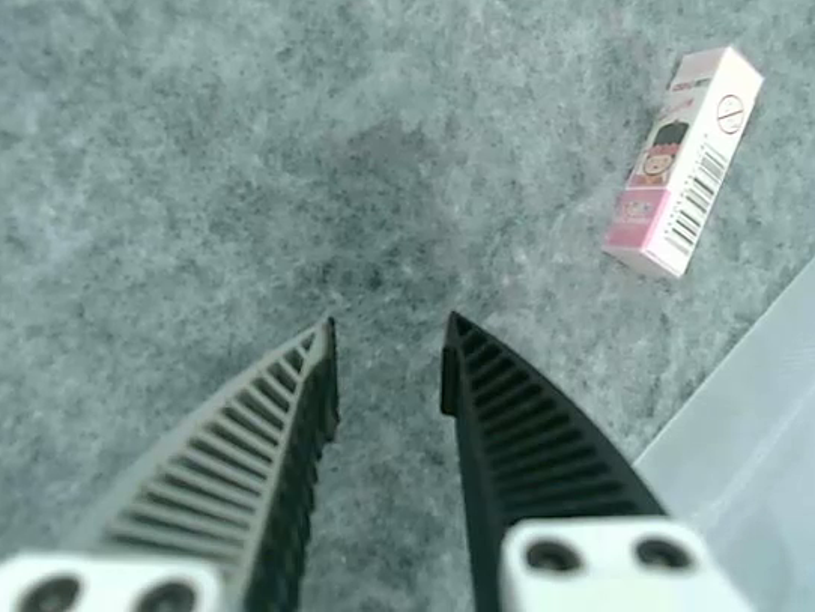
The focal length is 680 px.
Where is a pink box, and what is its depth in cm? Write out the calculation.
Location: (686, 163)
Opposite edges: (637, 269), (730, 47)
Apparent size = √((730 − 637)² + (269 − 47)²) = 241 px
Real size ≈ 7.2 cm
Distance = focal length × real size ÷ apparent size = 680 × 7.2 ÷ 241 = 20.3 cm
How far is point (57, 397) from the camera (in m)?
0.14
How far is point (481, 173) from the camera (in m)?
0.18
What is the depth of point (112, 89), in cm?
14.3
